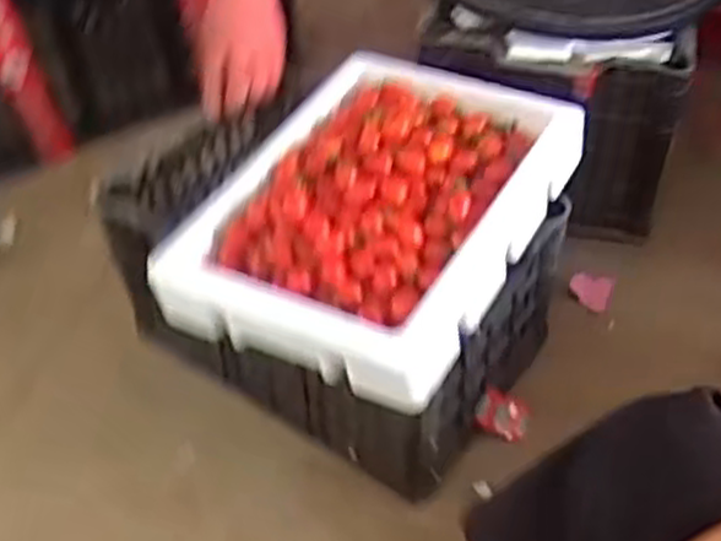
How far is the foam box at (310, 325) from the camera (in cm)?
86.9
